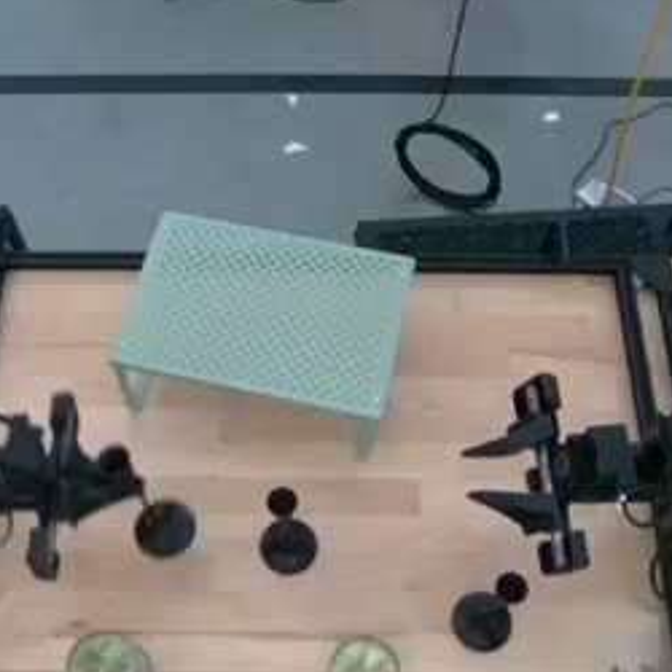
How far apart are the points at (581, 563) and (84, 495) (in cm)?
45.0
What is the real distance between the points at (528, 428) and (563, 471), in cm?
4.9
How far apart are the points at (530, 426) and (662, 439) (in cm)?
11.3
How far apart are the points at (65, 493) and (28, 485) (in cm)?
3.6
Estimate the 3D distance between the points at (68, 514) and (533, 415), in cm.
43.7
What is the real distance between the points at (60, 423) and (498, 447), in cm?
42.4
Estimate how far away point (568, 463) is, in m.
0.781
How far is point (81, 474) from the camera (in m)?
0.832
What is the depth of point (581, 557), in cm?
72.7
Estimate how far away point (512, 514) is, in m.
0.773
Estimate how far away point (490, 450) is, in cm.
76.4
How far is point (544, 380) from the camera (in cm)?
78.2
